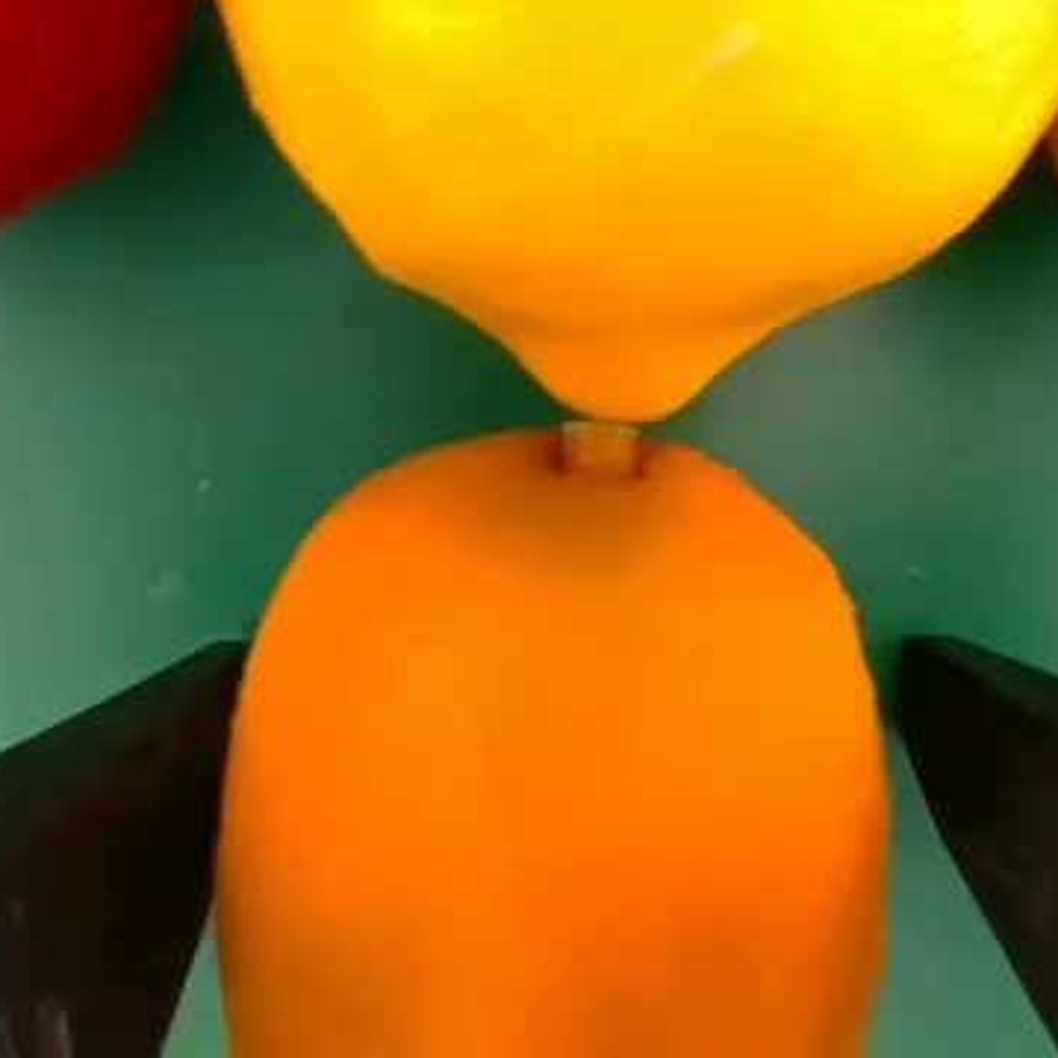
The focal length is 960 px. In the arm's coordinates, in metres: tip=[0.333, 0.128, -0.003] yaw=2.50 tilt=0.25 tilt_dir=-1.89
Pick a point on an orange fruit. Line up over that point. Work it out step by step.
Orange fruit: pixel (549, 767)
Where the gripper would land: (568, 693)
Gap right in the image ≈ -0.002 m
Gap up in the image ≈ 0.006 m (measured in the arm's xy plane; from this camera angle, the point appears below the landing spot)
Image right, in the arm's axes = (cos(yaw), sin(yaw)) = (cos(2.50), sin(2.50)) = (-0.801, 0.598)
Image up, in the arm's axes = (-sin(yaw), cos(yaw)) = (-0.598, -0.801)
Move = gap right × image right + gap up × image up = -0.002 × (-0.801, 0.598) + 0.006 × (-0.598, -0.801) = (-0.002, -0.006) m
New position = tip + move = (0.333, 0.128) + (-0.002, -0.006) = (0.331, 0.122) m
Length of the move = √((-0.002)² + (-0.006)²) = 0.006 m
Already lined up (within 0.02 m)? 0.006 < 0.02, so yes
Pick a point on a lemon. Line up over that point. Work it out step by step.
Lemon: pixel (640, 145)
Where the gripper would land: (568, 693)
Gap right in the image ≈ 0.003 m
Gap up in the image ≈ 0.047 m
Image right, in the arm's axes = (cos(yaw), sin(yaw)) = (cos(2.50), sin(2.50)) = (-0.801, 0.598)
Image up, in the arm's axes = (-sin(yaw), cos(yaw)) = (-0.598, -0.801)
Move = gap right × image right + gap up × image up = 0.003 × (-0.801, 0.598) + 0.047 × (-0.598, -0.801) = (-0.031, -0.036) m
New position = tip + move = (0.333, 0.128) + (-0.031, -0.036) = (0.302, 0.092) m
Length of the move = √((-0.031)² + (-0.036)²) = 0.048 m
Already lined up (within 0.02 m)? 0.048 ≥ 0.02, so no
